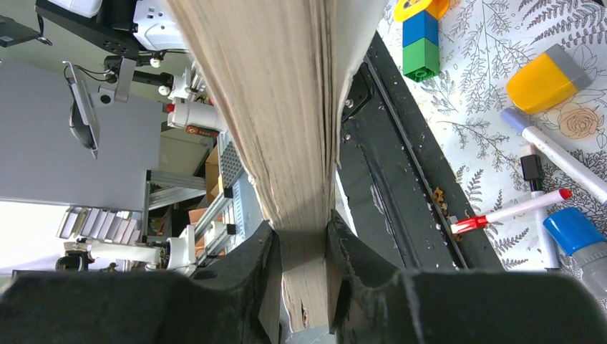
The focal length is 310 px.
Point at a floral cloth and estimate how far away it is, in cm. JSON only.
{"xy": [498, 32], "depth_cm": 33.4}
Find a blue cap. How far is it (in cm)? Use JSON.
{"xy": [574, 233], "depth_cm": 23.6}
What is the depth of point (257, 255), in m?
0.087
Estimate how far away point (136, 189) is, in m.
2.170
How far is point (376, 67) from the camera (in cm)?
48.2
